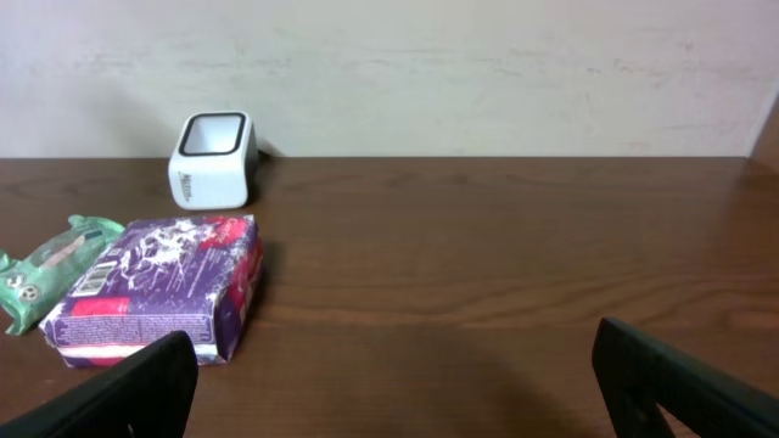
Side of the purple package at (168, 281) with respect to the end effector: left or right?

Left.

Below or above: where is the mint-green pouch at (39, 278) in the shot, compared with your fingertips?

Above.

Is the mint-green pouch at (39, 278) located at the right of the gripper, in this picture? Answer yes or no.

No.

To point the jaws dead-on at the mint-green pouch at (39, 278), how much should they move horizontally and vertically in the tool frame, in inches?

Left 11.2 in, then down 4.2 in.

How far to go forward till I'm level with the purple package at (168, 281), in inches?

Around 6.4 in.

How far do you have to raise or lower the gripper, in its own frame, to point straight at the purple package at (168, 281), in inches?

Down 3.4 in.

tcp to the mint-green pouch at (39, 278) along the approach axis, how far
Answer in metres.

Around 0.195 m.

